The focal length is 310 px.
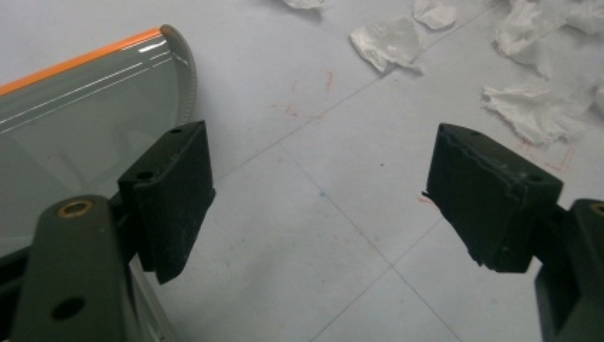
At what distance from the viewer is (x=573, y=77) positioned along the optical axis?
0.705ft

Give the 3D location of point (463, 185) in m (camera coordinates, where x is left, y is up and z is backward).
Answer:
(-0.047, -0.004, -0.089)

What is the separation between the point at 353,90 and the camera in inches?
8.20

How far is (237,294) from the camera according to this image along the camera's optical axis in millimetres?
144

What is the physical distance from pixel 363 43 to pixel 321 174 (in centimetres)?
11.5

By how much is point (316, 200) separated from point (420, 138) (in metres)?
0.077

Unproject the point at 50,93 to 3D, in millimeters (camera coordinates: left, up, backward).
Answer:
(163, 51, -199)

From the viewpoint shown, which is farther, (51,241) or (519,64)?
(519,64)

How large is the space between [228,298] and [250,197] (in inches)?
2.04

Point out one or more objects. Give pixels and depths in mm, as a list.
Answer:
- grey orange-edged dustpan (77, 121): 190 mm

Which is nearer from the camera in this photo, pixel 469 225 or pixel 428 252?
pixel 469 225

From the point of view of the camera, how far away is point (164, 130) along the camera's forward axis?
0.617 ft

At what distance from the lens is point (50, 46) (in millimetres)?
226

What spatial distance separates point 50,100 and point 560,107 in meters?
0.331

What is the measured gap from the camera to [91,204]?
0.240 ft

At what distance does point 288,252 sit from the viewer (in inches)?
6.04

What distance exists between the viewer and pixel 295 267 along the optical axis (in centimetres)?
15.0

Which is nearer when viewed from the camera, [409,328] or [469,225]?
[469,225]
